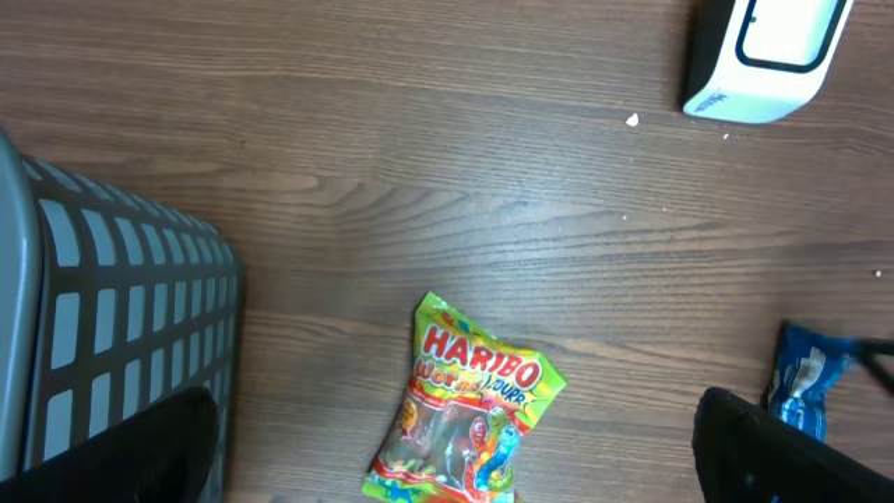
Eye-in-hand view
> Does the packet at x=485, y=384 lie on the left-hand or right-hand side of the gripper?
right
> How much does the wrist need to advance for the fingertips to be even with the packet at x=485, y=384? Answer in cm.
21.8
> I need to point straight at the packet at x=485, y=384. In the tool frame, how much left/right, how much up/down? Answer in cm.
right 2.9, down 19.0
